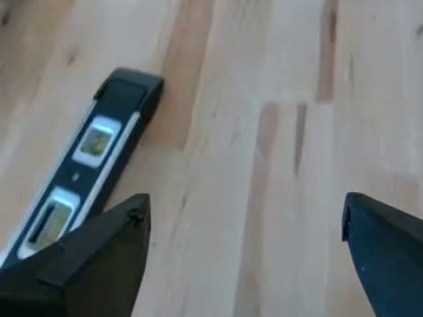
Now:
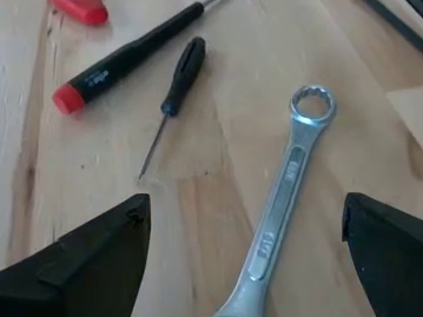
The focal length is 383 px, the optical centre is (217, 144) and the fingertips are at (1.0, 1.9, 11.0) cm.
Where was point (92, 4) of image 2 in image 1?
out of view
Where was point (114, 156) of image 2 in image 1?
[400, 13]
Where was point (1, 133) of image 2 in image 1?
out of view
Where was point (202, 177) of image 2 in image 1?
out of view
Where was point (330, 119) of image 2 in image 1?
out of view
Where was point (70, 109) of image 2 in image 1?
out of view
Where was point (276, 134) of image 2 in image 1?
out of view
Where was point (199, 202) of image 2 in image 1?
out of view
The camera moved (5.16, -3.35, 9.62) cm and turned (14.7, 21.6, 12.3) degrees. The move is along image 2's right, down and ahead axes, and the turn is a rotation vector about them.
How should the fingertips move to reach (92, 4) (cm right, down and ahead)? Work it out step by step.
Same point in image 1: out of view, so can't triangulate
Estimated depth ≈ 23.8 cm
Right of the camera ≈ -7.9 cm
Down from the camera ≈ -8.8 cm
Offset = (right, down, depth) - fingertips = (-7.9, -8.8, 23.8) - (1.0, 1.9, 11.0) = (-8.9, -10.7, 12.8) cm
Between the fingers? no
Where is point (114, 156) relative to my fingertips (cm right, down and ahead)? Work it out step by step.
Same point in image 1: (400, 13)
Lens distortion: small
Corrected for the turn = (400, 13) rotated by (-14.7, -21.6, -12.3) degrees = (221, 106)
Shift in x = 221 - 114 = 107 px
Pixels from centre = 221 - 217 = 4 px
Depth = (focal length * move right - pixels from centre * move ahead) / shift = (383 * 5.16 - 4 * 9.62) / 107 = (1976.28 - 38.48) / 107 = 1937.8 / 107 = 18.1 cm
Right of the camera = (x - centre x) * depth / focal length = (114 - 217) * 18.1 / 383 = -4.9 cm
Down from the camera = (y - centre y) * depth / focal length = (156 - 144) * 18.1 / 383 = 0.6 cm
Offset = (right, down, depth) - fingertips = (-4.9, 0.6, 18.1) - (1.0, 1.9, 11.0) = (-5.9, -1.3, 7.1) cm
Between the fingers? no
